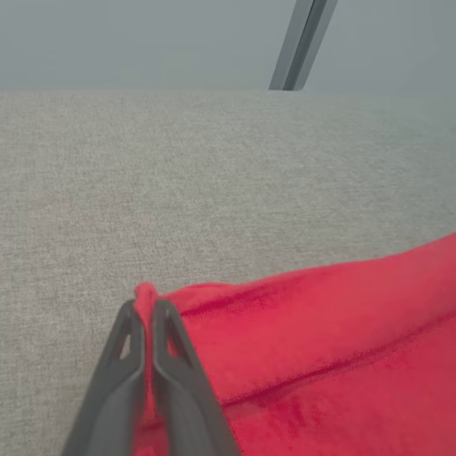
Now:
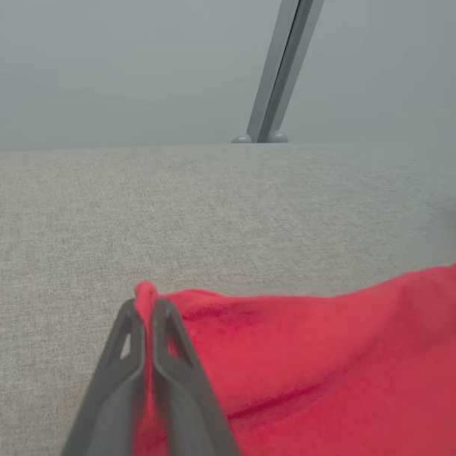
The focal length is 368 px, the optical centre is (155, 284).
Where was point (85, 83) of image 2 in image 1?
[99, 29]
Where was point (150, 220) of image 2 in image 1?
[180, 156]
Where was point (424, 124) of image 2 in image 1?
[453, 89]
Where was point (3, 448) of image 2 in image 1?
[23, 385]
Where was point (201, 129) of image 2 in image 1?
[220, 85]
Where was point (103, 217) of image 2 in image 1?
[127, 152]
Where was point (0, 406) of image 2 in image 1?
[18, 341]
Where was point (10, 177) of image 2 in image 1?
[24, 111]
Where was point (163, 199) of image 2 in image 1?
[192, 136]
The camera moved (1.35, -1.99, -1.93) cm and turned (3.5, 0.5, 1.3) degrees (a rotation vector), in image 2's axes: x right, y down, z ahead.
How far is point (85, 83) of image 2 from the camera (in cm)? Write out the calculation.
Same point in image 1: (99, 29)
Lens distortion: too large to triangulate
Depth by eye ≈ 49.8 cm
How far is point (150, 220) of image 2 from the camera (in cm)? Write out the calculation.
Same point in image 1: (180, 156)
Lens distortion: small
With the camera's turn undone = (180, 156) rotated by (-3.5, -0.5, -1.3) degrees = (174, 180)
Parallax in y = 180 - 220 = -40 px
Pixels from centre = 180 - 284 = -104 px
Depth = (focal length × move down - pixels from centre × move ahead) / parallax = (368 × (-1.99) - (-104) × (-1.93)) / (-40) = (-732.32 - 200.72) / (-40) = -933.04 / (-40) = 23.3 cm
